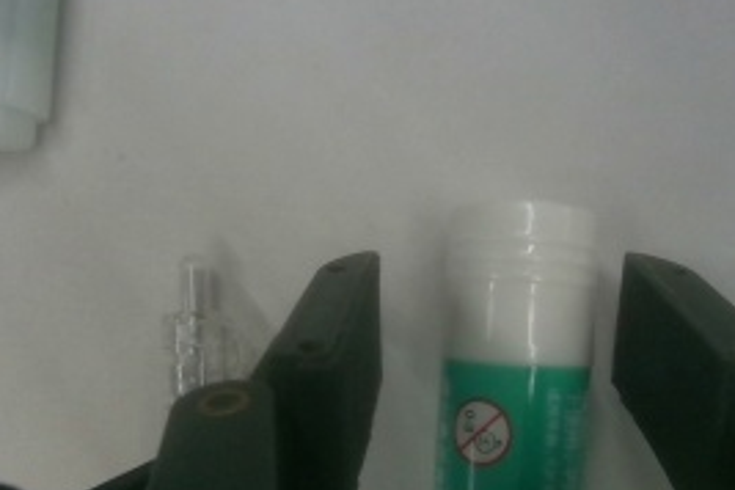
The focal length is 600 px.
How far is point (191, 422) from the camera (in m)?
0.06
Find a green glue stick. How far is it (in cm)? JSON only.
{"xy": [521, 260], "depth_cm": 9.4}
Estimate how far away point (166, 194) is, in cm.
12.8
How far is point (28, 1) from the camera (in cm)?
12.5
